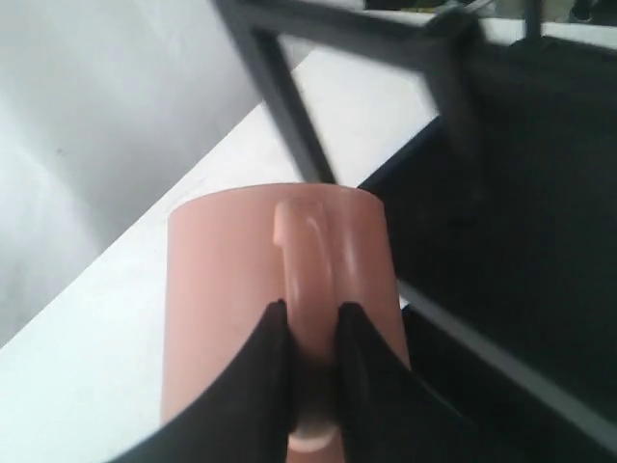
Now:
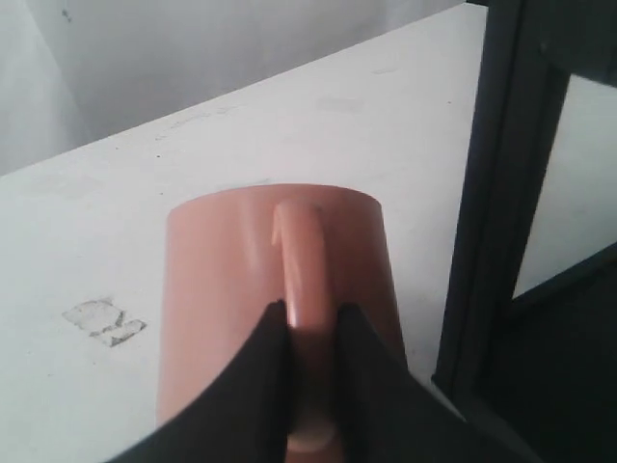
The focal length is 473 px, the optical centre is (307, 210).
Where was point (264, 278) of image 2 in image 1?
moved
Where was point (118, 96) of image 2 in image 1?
[118, 191]
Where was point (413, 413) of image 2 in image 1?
on the gripper
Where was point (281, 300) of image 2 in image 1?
moved
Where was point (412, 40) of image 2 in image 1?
[328, 61]
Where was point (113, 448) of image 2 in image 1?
hidden
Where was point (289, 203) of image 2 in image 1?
moved
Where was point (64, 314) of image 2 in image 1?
[156, 380]
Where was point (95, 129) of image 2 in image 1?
[110, 220]
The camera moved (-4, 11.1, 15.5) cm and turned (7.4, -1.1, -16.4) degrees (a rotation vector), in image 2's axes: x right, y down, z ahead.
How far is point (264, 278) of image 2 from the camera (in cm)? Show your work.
Match in image 1: it moved, so can't triangulate
Estimated depth ≈ 11.8 cm
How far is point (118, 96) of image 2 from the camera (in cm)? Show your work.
Match in image 1: (118, 191)
Lens distortion: small
Corrected for the turn = (118, 191) rotated by (-7.4, 1.1, 16.4) degrees = (133, 200)
Disparity in y = 200 − 96 = 104 px
Pixels from centre = 200 − 210 = -10 px
Depth = (focal length × move down − pixels from centre × move ahead) ÷ disparity = (473 × 11.1 − (-10) × 15.5) ÷ 104 = (5250.3 − (-155)) ÷ 104 = 5405.3 ÷ 104 = 52.0 cm
